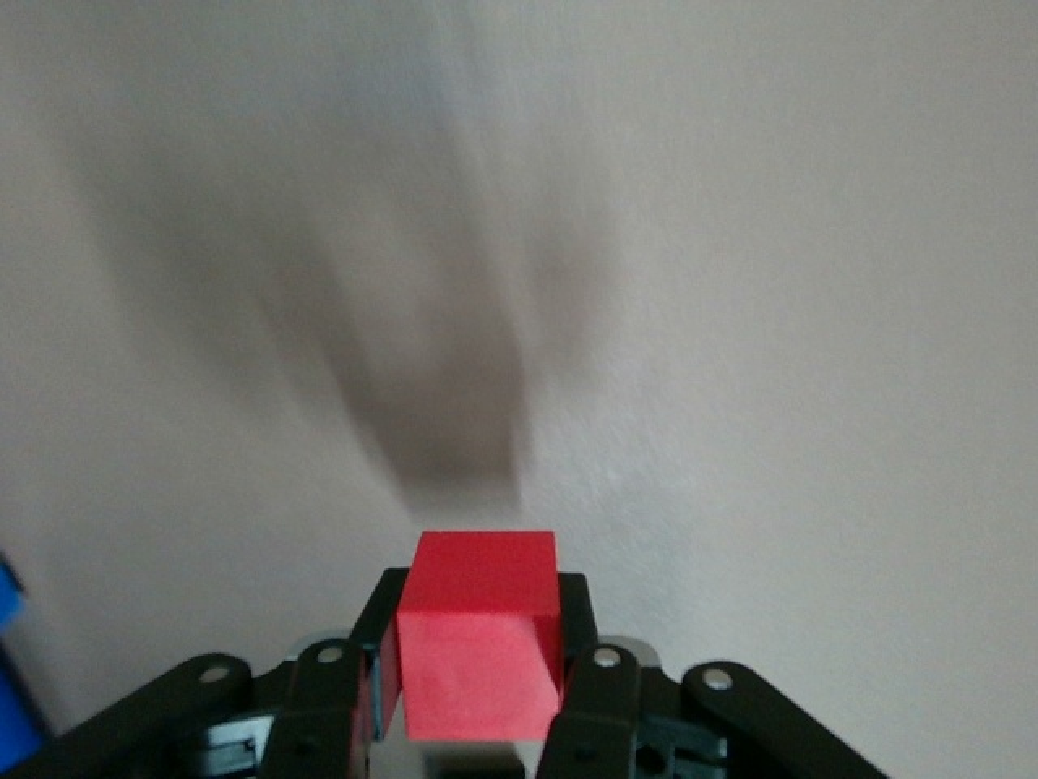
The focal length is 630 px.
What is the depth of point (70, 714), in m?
0.227
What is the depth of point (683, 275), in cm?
18.0
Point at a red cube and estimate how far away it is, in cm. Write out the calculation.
Location: (479, 635)
Edges: (479, 533), (479, 740)
Span in pixels = 740 − 533 = 207 px
True span ≈ 4.6 cm
Depth = focal length × true span / span in pixels = 630 × 4.6 / 207 = 14.0 cm
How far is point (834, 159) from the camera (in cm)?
17.0
